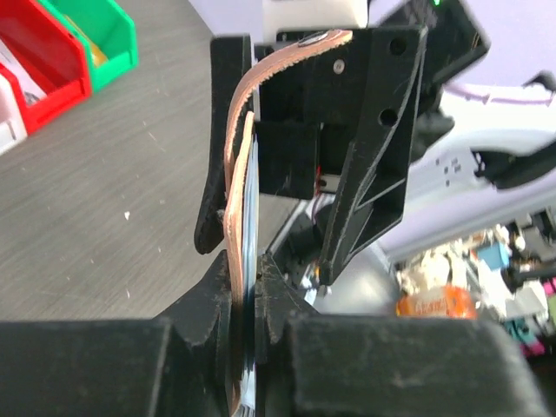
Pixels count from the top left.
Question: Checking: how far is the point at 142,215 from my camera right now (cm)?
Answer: 50 centimeters or so.

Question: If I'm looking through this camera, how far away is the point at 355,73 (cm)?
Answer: It's roughly 20 centimeters from the lens.

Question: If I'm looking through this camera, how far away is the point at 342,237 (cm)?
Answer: About 17 centimeters from the camera.

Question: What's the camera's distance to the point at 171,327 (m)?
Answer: I'd estimate 0.03 meters.

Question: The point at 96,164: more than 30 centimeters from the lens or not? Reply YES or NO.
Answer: YES

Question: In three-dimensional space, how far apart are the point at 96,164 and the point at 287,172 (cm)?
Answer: 35 centimeters or so.

